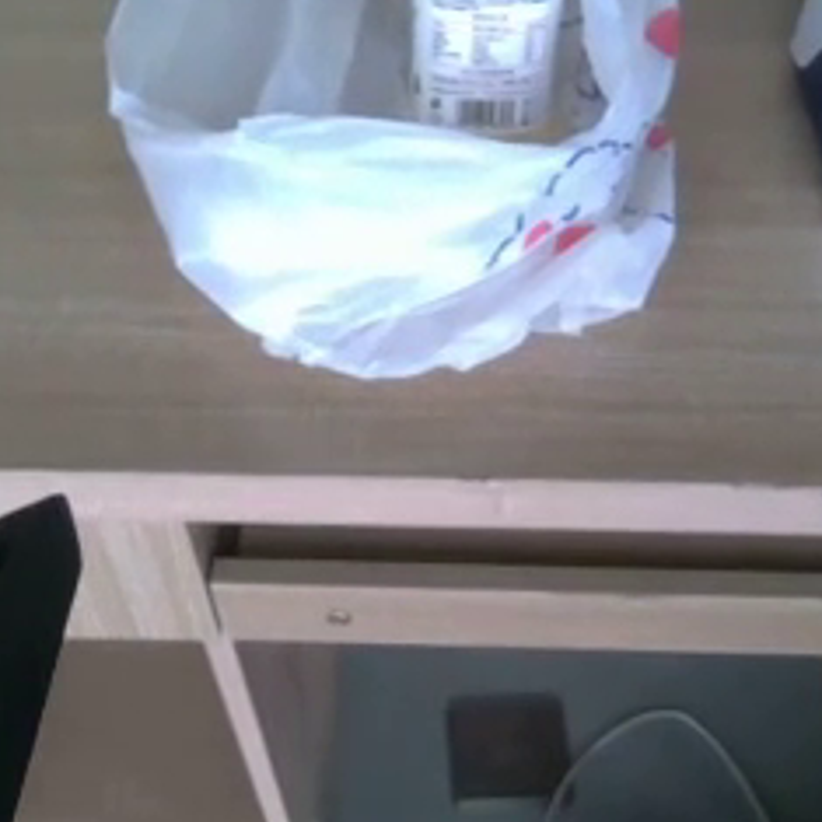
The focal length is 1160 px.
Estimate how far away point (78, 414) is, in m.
0.424
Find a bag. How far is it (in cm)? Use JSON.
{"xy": [400, 243], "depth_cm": 38.9}
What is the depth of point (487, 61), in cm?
45.9
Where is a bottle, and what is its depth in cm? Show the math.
Location: (494, 54)
Opposite edges: (415, 30), (562, 33)
Apparent span = sqrt((562 - 415)**2 + (33 - 30)**2) = 147 px
Actual span ~ 5.8 cm
Depth = focal length * actual span / apparent span = 1160 * 5.8 / 147 = 45.8 cm
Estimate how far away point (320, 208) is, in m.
0.383
